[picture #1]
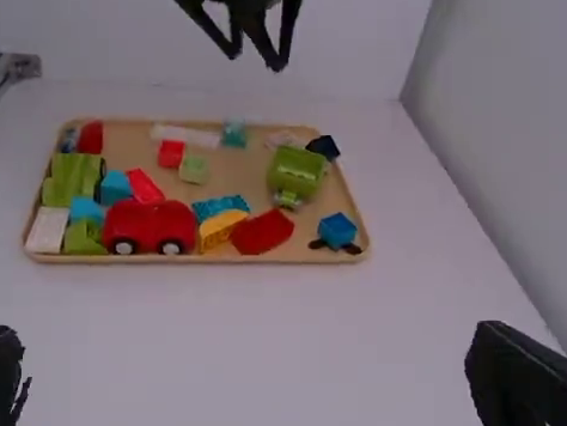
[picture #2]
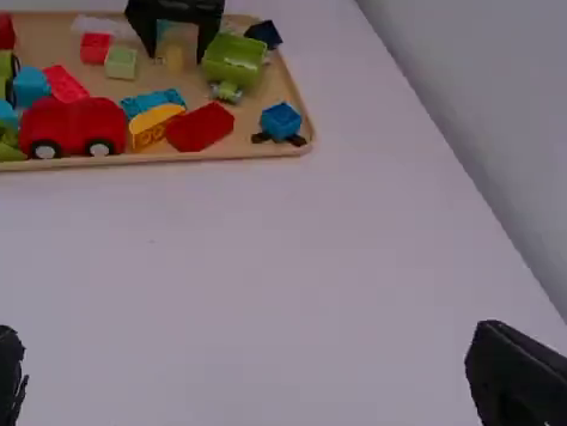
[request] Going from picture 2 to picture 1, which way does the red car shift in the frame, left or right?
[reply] right
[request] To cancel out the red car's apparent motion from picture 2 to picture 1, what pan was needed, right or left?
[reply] right
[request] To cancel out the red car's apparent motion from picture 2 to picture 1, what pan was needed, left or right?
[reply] right
